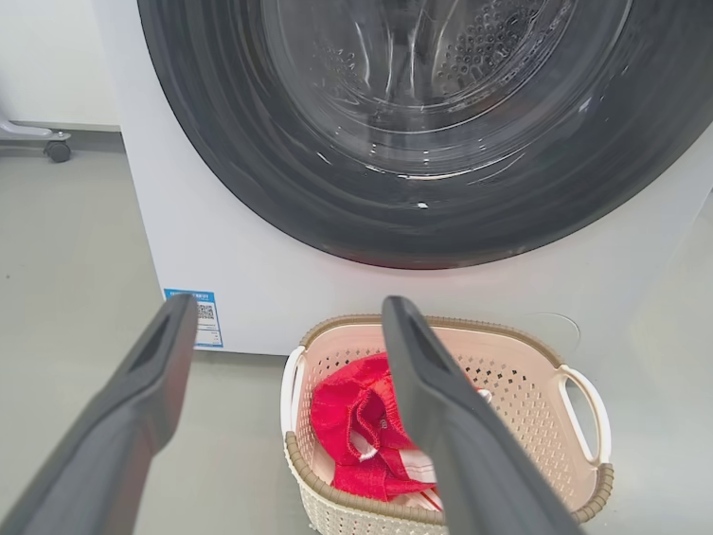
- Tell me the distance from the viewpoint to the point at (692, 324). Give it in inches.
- 31.5 in
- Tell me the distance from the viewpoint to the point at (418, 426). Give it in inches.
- 3.3 in
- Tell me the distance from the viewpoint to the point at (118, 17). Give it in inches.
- 14.3 in
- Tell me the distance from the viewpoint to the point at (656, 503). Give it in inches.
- 21.7 in
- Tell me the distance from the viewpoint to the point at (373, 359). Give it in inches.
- 19.5 in
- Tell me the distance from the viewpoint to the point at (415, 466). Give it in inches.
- 18.6 in
